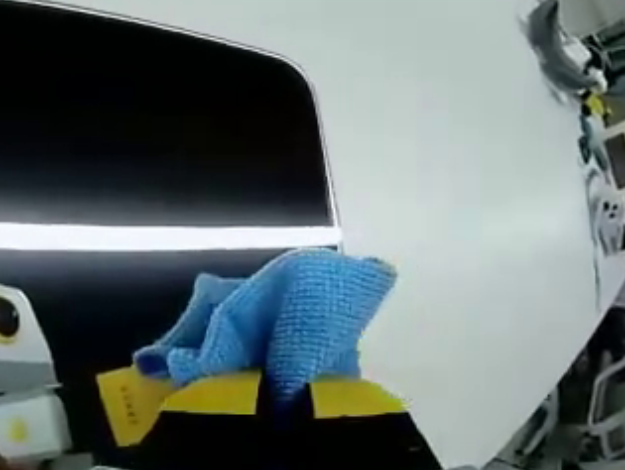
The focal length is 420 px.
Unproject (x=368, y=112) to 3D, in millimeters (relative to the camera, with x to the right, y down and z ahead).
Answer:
(30, -65, 217)

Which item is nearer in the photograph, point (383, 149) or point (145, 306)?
point (145, 306)

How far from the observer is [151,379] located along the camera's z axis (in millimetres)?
112

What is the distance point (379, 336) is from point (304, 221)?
0.211 feet

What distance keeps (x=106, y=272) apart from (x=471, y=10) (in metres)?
0.485

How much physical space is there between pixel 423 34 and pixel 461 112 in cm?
6.8

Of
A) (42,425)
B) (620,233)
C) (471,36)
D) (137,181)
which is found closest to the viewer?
(42,425)

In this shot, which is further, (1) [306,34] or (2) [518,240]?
(2) [518,240]

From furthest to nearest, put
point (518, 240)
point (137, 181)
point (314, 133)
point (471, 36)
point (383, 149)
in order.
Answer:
point (471, 36) > point (518, 240) > point (383, 149) > point (314, 133) > point (137, 181)

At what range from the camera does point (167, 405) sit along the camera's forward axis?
0.093 metres

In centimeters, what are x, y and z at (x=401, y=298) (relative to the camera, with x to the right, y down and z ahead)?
(4.4, 3.1, 20.1)

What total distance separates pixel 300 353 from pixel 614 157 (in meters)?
1.204

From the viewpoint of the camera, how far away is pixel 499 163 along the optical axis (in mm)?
335

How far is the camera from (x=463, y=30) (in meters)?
0.375

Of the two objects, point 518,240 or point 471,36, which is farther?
point 471,36

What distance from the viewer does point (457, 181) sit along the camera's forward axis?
10.57 inches

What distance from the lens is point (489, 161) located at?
1.045 feet

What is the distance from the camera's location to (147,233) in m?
0.121

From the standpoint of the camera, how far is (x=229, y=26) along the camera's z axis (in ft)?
0.539

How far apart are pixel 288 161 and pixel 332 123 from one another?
0.041m

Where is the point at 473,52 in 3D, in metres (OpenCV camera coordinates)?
(0.165, -0.179, 0.372)

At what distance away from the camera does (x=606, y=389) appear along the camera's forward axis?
1.696m

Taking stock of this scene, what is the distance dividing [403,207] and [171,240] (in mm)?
131
